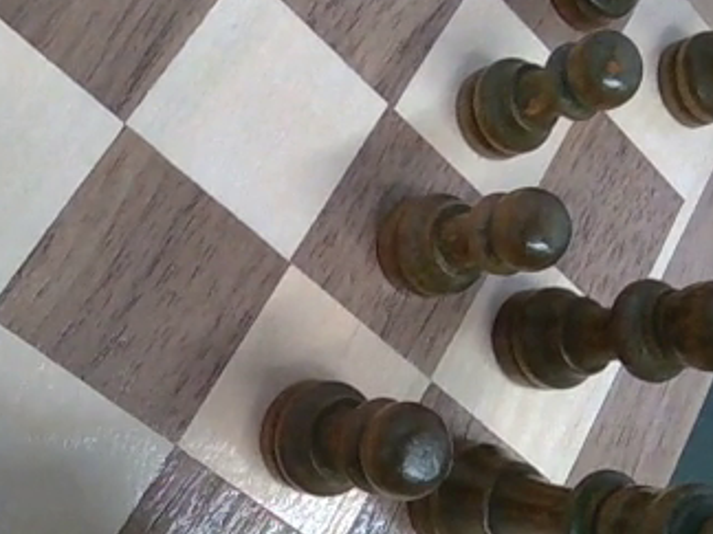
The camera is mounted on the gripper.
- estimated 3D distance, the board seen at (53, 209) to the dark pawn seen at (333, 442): 46mm
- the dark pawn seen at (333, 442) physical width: 11mm
